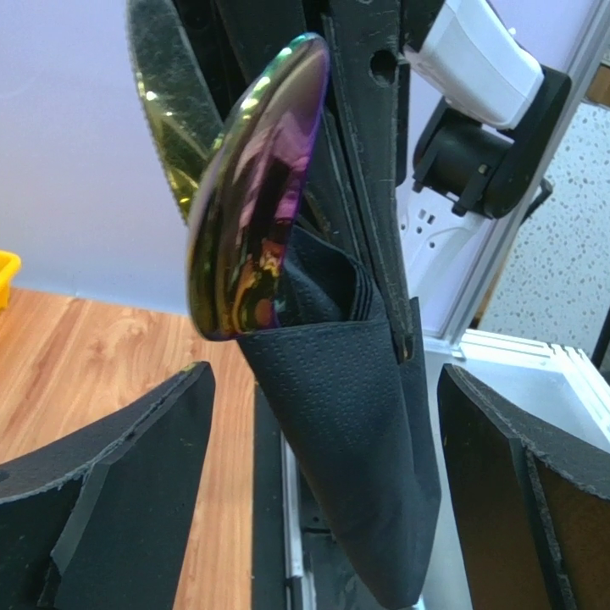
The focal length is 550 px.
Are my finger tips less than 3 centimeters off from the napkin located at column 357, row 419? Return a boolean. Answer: True
